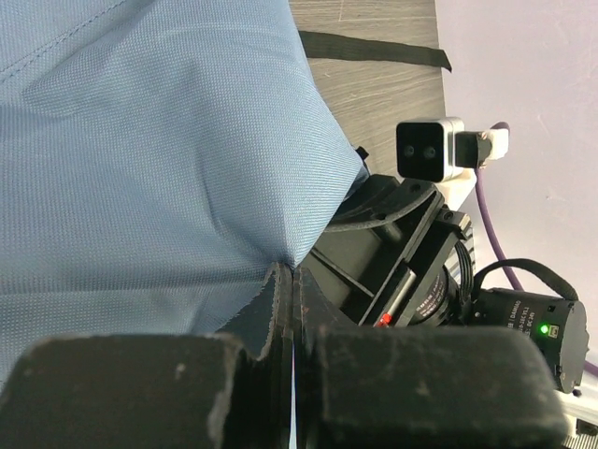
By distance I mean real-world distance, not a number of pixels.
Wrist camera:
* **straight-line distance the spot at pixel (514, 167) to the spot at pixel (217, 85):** 24 in
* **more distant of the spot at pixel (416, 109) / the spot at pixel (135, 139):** the spot at pixel (416, 109)
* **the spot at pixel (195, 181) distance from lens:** 6 in
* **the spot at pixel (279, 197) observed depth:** 6 in
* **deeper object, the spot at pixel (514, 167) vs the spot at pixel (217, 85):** the spot at pixel (514, 167)
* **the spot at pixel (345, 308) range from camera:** 8 in
